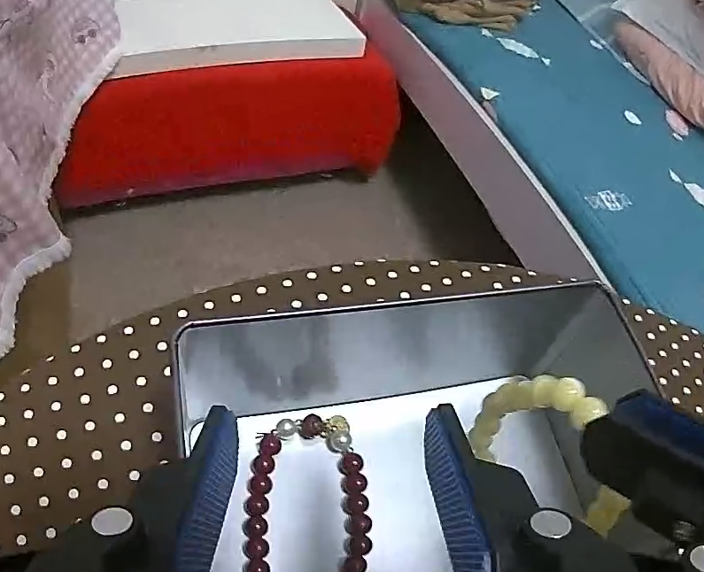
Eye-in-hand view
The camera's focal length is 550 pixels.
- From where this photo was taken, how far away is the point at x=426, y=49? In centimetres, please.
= 108.4
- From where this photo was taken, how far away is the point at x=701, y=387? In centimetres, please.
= 24.6
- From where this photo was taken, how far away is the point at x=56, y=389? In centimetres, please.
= 19.1
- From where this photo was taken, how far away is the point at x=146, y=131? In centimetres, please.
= 101.1
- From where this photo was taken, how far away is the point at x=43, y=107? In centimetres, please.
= 71.7
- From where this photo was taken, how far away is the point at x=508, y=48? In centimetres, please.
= 110.1
